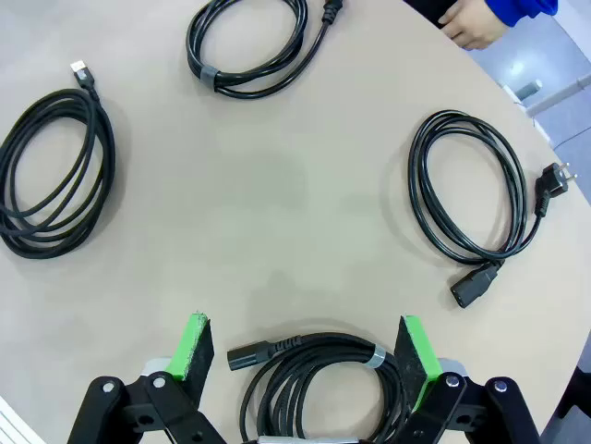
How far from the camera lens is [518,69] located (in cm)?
152.8

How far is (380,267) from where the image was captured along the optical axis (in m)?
0.27

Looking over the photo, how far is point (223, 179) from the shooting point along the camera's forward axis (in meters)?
0.26

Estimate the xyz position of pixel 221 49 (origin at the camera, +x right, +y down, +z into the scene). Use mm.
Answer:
(-68, -162, 268)

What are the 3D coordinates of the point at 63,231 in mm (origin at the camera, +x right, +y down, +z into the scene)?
(-189, 3, 226)

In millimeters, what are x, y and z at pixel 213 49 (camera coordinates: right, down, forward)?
(-74, -162, 267)

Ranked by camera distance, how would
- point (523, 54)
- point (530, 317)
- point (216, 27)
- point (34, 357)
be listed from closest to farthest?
point (34, 357)
point (216, 27)
point (530, 317)
point (523, 54)

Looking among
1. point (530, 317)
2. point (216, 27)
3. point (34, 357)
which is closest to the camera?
point (34, 357)

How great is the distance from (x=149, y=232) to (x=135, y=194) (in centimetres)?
3.3

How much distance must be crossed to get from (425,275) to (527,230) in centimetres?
14.8

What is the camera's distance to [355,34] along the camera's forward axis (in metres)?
0.29

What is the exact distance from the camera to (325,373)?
0.25 m

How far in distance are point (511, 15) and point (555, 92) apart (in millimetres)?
1920

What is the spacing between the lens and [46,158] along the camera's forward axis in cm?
23.0

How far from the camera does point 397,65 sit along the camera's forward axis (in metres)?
0.30

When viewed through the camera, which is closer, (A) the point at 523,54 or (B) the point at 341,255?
(B) the point at 341,255

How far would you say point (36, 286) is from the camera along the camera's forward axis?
216 millimetres

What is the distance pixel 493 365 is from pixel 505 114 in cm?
27.7

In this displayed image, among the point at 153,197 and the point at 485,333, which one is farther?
the point at 485,333

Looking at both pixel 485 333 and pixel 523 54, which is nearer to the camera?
pixel 485 333

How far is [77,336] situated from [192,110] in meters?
0.21

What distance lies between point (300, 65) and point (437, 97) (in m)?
0.14

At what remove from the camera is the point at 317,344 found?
239mm
